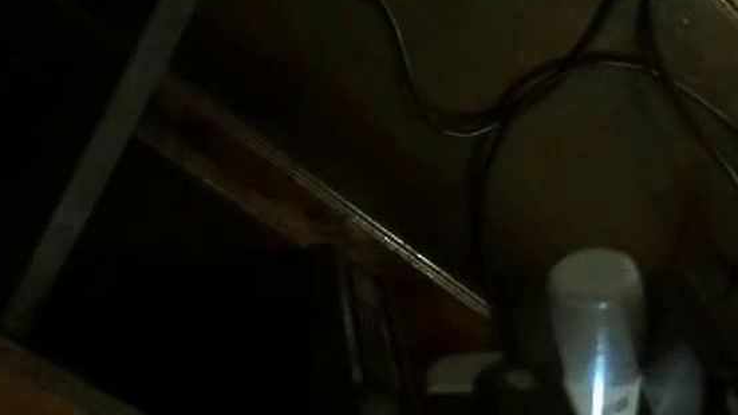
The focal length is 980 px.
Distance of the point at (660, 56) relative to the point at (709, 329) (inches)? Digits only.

16.5

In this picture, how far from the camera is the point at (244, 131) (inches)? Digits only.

20.8

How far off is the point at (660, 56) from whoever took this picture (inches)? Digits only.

21.0

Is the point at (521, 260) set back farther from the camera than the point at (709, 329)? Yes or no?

Yes

